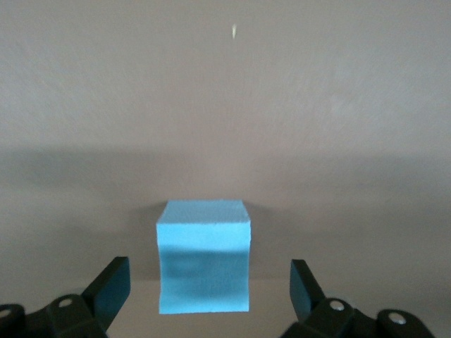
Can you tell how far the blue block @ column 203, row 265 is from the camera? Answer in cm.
16.3 cm or so.
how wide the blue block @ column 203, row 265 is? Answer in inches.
2.1 in wide.
